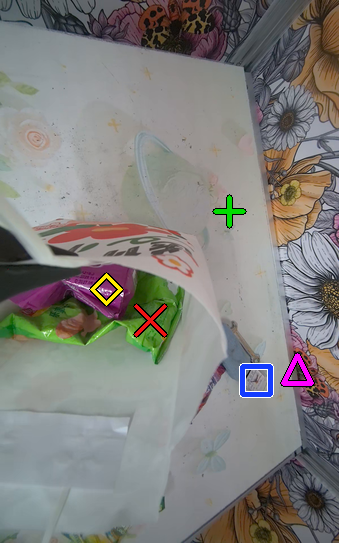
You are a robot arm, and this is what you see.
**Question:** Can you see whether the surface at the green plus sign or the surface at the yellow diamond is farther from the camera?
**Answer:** The surface at the green plus sign

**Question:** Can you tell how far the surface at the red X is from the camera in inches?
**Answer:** 7.6 inches

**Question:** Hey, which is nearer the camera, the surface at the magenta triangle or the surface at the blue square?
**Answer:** The surface at the blue square

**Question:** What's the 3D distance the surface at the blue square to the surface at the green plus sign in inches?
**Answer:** 17.3 inches

